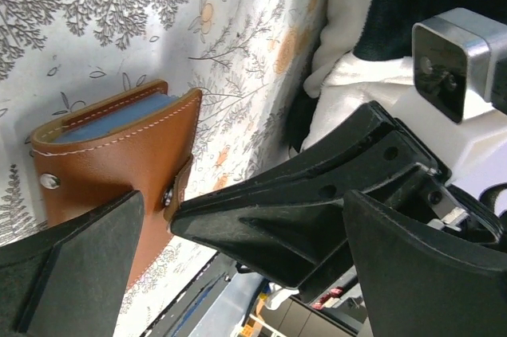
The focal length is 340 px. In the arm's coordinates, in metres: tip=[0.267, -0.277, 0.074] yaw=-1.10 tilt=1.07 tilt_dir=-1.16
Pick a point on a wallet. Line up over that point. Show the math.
Wallet: at (112, 150)
Where the gripper would land: (171, 157)
Gap right in the picture ≈ -0.023 m
Gap up in the picture ≈ 0.030 m
Picture right, in the arm's axes = (cos(yaw), sin(yaw)) = (cos(-1.10), sin(-1.10)) = (0.454, -0.891)
Picture up, in the arm's axes = (-sin(yaw), cos(yaw)) = (0.891, 0.454)
Move = gap right · picture right + gap up · picture up = -0.023 · (0.454, -0.891) + 0.030 · (0.891, 0.454) = (0.016, 0.034) m
New position = tip + move = (0.267, -0.277) + (0.016, 0.034) = (0.283, -0.243) m
Distance to move = √(0.016² + 0.034²) = 0.038 m
Already lined up (within 0.02 m)? 0.038 ≥ 0.02, so no
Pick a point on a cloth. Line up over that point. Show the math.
Cloth: at (46, 30)
Where the gripper would land: (171, 157)
Gap right in the picture ≈ -0.013 m
Gap up in the picture ≈ 0.067 m
Picture right, in the arm's axes = (cos(yaw), sin(yaw)) = (cos(-1.10), sin(-1.10)) = (0.454, -0.891)
Picture up, in the arm's axes = (-sin(yaw), cos(yaw)) = (0.891, 0.454)
Move = gap right · picture right + gap up · picture up = -0.013 · (0.454, -0.891) + 0.067 · (0.891, 0.454) = (0.054, 0.042) m
New position = tip + move = (0.267, -0.277) + (0.054, 0.042) = (0.321, -0.235) m
Distance to move = √(0.054² + 0.042²) = 0.068 m
Already lined up (within 0.02 m)? 0.068 ≥ 0.02, so no
